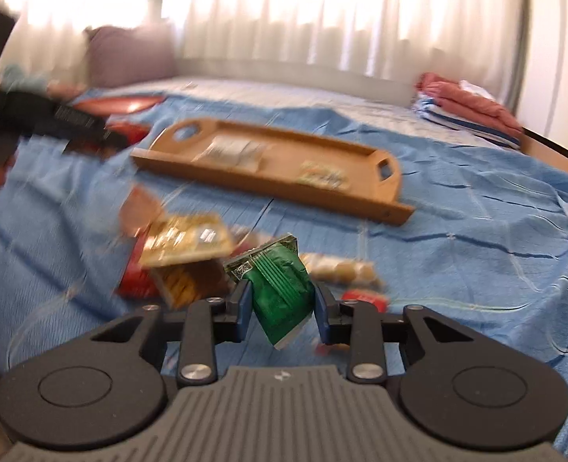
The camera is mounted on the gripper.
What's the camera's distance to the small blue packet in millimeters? Can't see any small blue packet
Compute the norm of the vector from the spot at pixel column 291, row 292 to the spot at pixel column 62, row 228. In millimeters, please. Approximately 243 mm
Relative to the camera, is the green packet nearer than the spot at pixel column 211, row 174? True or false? True
